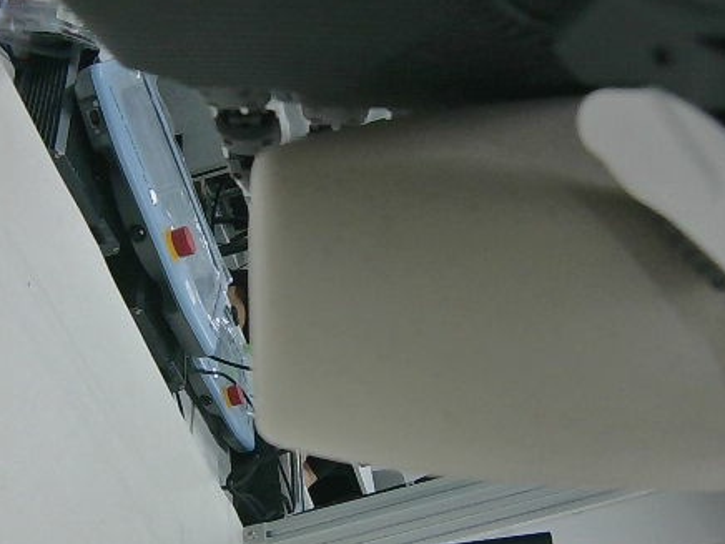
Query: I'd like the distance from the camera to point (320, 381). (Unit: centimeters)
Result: 11.2
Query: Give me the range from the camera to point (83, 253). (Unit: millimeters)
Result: 549
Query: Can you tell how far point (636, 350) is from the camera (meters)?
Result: 0.099
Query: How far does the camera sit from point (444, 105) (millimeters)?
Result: 104
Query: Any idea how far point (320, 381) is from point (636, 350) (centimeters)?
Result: 4.3
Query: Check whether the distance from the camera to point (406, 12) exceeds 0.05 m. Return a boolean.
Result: True
